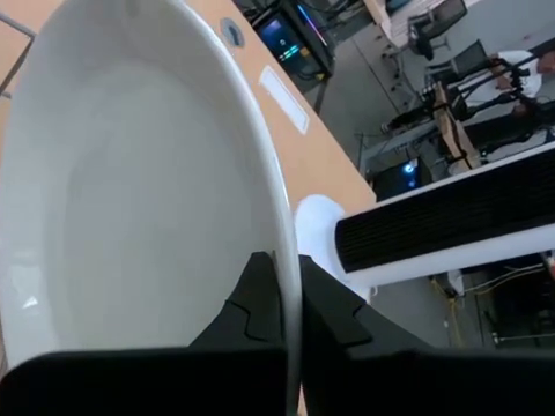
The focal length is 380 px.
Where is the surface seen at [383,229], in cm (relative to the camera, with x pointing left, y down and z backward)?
(-20.2, 4.1, -73.2)

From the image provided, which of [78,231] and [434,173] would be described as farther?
[434,173]

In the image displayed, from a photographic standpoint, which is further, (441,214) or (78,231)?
(441,214)

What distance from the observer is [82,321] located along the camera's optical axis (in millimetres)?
179

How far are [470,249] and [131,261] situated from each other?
63.2 cm

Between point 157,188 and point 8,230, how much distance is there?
0.094 metres

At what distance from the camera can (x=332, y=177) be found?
994 mm

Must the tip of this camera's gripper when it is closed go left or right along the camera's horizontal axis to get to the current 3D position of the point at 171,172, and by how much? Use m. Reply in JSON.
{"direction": "left", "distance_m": 0.048}

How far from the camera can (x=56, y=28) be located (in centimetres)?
15.6

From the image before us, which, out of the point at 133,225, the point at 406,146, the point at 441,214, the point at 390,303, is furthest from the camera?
the point at 406,146

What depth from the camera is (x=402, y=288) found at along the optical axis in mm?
3183

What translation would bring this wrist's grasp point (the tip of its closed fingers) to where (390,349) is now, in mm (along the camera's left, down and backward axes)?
(-12, 3, 51)

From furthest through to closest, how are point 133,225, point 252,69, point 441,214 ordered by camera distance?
point 252,69 > point 441,214 > point 133,225

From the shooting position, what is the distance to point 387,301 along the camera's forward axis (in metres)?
2.885

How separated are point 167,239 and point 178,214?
1.4 cm

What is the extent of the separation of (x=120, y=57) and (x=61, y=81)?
1.51 inches

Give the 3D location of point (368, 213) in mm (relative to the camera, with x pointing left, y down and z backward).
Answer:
(-184, 11, -776)

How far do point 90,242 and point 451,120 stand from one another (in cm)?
349.9

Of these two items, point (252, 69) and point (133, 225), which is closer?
point (133, 225)

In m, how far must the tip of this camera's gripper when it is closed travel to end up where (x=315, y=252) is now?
0.660

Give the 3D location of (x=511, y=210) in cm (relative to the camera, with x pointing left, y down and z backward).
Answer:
(-37.1, 0.5, -61.2)

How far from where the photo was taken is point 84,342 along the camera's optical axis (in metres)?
0.176

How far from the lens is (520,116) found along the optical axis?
11.769ft

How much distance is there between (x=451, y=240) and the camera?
2.175 ft

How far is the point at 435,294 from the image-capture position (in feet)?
12.455

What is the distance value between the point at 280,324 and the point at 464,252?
26.99 inches

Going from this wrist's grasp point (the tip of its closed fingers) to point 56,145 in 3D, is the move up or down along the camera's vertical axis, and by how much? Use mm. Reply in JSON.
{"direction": "up", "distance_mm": 51}
